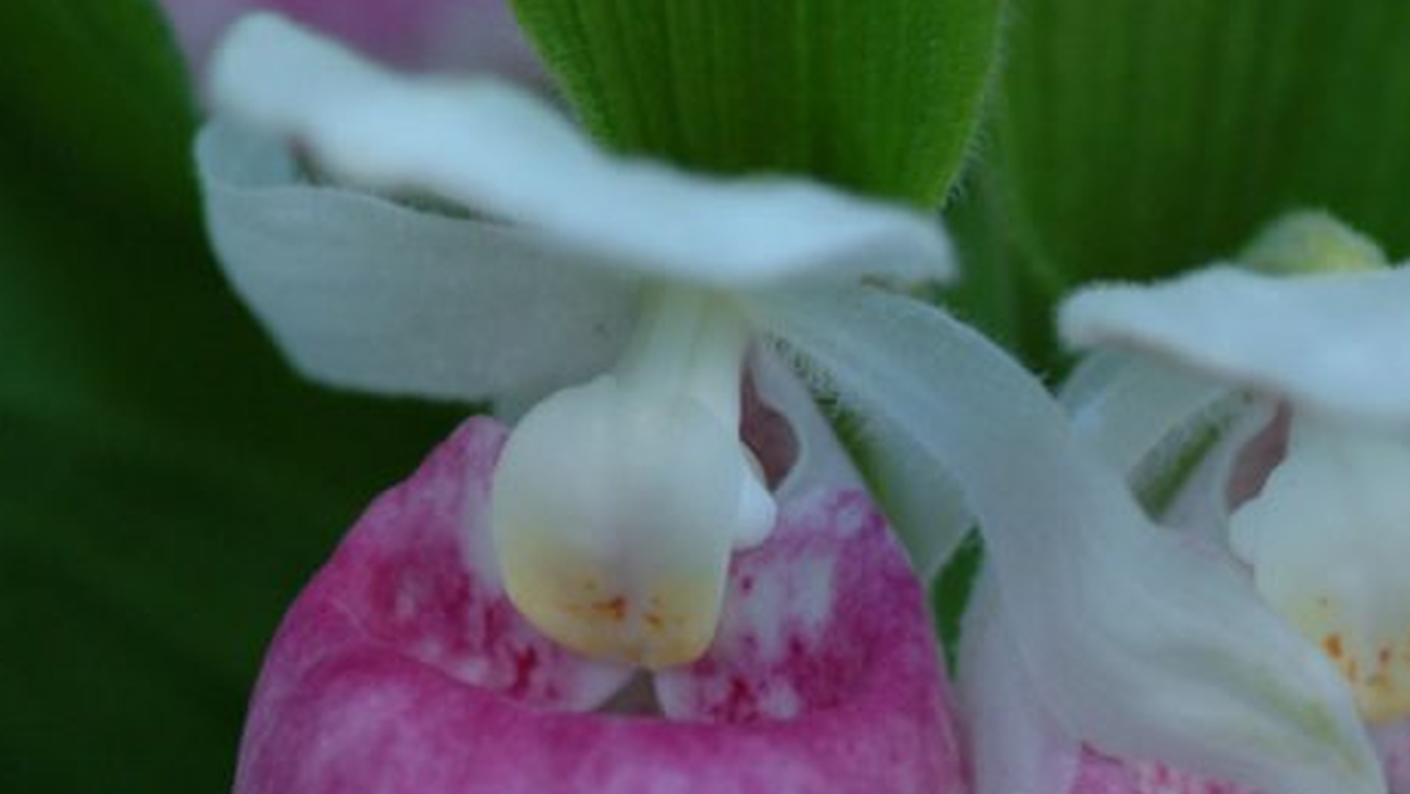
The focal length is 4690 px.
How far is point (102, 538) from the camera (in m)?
0.274
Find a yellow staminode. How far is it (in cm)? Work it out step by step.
Position in the image: (636, 495)
Opposite edges: (580, 654), (700, 305)
Size in pixels = sqrt((700 - 580)**2 + (654 - 305)**2) = 369 px
Real size ~ 1.8 cm
Distance from the camera = focal length * real size / size in pixels = 4690 * 1.8 / 369 = 22.9 cm
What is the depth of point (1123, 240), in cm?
24.2
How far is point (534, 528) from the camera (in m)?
0.228
